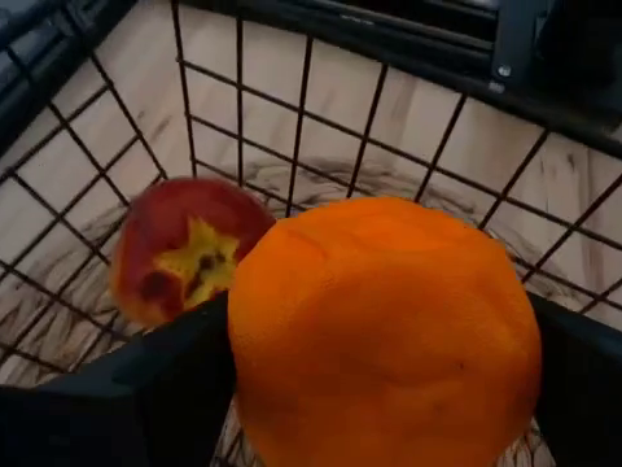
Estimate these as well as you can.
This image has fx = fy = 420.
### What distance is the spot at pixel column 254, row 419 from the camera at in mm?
90 mm.

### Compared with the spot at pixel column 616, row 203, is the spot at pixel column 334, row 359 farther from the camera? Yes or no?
No.

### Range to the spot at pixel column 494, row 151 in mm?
291 mm.

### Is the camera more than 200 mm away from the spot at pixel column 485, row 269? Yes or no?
No.

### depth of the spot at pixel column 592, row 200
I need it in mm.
274 mm.

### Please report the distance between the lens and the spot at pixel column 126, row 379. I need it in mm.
62 mm.

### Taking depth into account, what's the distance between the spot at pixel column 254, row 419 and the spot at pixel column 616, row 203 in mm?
295 mm.

